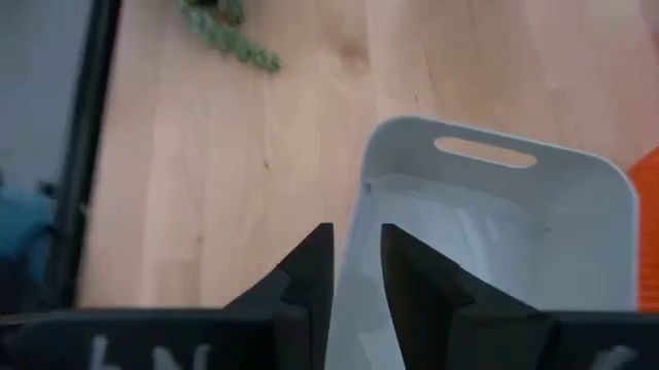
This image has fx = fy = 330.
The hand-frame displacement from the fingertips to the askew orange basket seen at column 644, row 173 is 22.8 centimetres to the right, 2.3 centimetres down and 14.3 centimetres forward.
